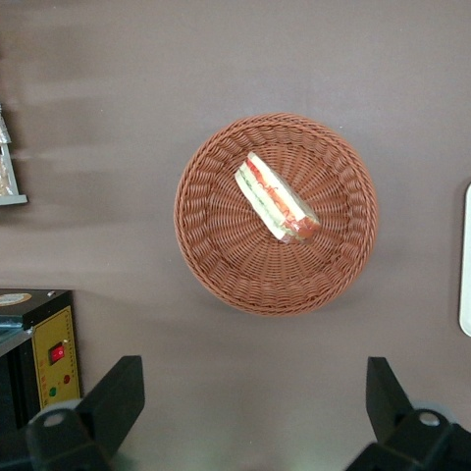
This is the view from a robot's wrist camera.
Side to side, the width of the basket is about 29 centimetres.
The basket appears at a camera distance of 58 centimetres.
